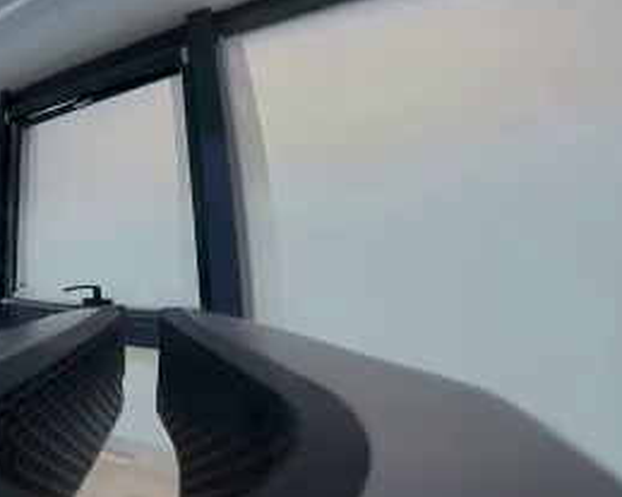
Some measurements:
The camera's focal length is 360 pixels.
- Quick sanity check: the point at column 130, row 207 more than 90 in out from the camera? (Y/N)
- N
- distance camera the point at column 6, row 262
Reply in plain English.
- That's 38.4 in.
- please estimate depth for the point at column 419, row 320
Reply in plain English.
- Roughly 35.4 in.
- what is distance of the point at column 104, row 277 to the camera
Reply in plain English.
- Estimated at 38.6 in.
- Guess how far the point at column 20, row 1 is from the lens. Reply in plain English.
- Roughly 26.3 in from the viewpoint.
- how about the point at column 397, row 267, is it farther than 22 in from the camera
(Y/N)
- Y
- Give me the depth of the point at column 178, row 265. Reply in plain English.
- About 37.5 in from the camera.
